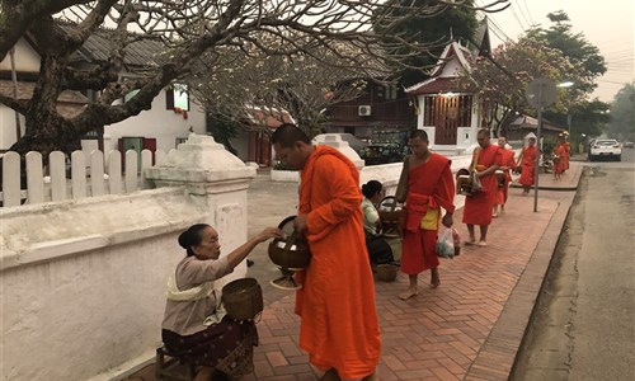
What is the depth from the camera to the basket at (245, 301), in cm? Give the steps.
Opposite edges: (242, 277), (242, 321)
Real size across the view ≈ 24.5 cm
Apparent size = 321 − 277 = 44 px
Focal length ≈ 490 px
Depth = focal length × real size / apparent size = 490 × 24.5 / 44 = 272.8 cm
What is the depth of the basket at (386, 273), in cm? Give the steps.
Opposite edges: (375, 272), (398, 272)
Real size across the view ≈ 24.3 cm
Apparent size = 398 − 375 = 23 px
Depth = focal length × real size / apparent size = 490 × 24.3 / 23 = 517.7 cm
